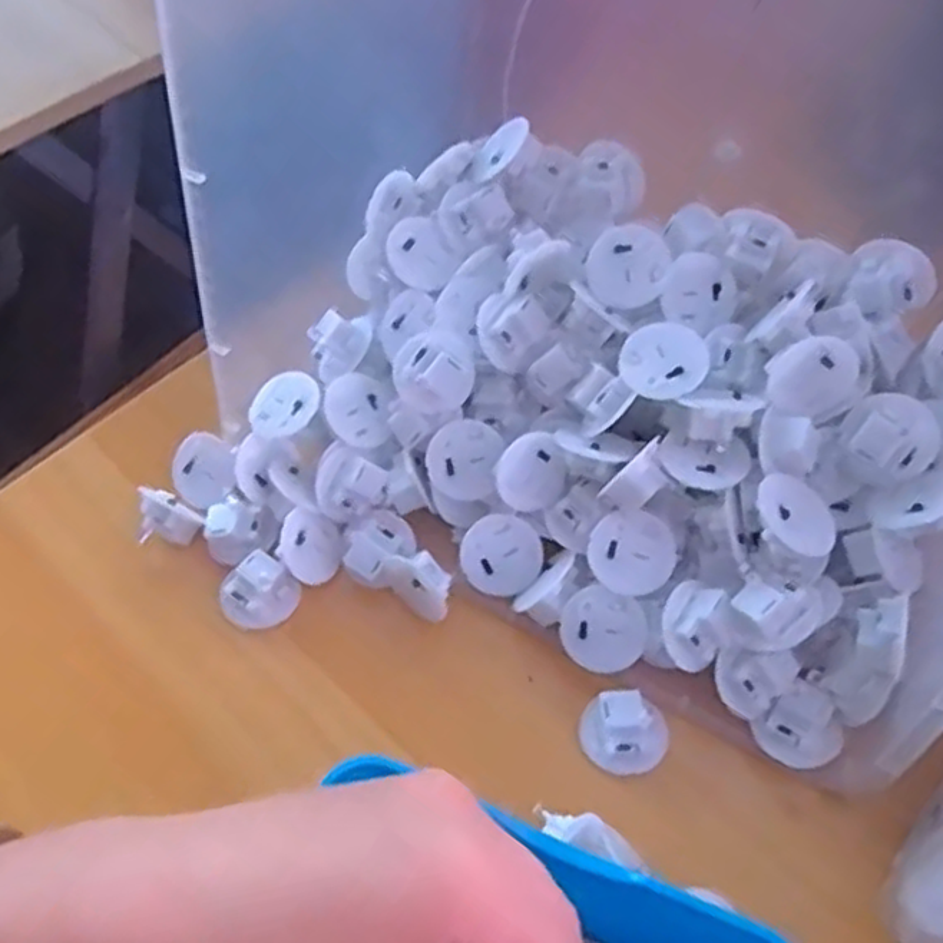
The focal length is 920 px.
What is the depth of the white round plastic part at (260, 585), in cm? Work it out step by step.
Endpoints: (231, 622), (286, 568)
True size ≈ 3.2 cm
Size in the image = sqrt((286 - 231)^2 + (622 - 568)^2) = 77 px
Depth = focal length * true size / size in the image = 920 * 3.2 / 77 = 38.2 cm
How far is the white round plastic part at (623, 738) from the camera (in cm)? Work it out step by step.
Endpoints: (577, 734), (669, 734)
True size ≈ 3.5 cm
Size in the image = 669 - 577 = 92 px
Depth = focal length * true size / size in the image = 920 * 3.5 / 92 = 35.0 cm
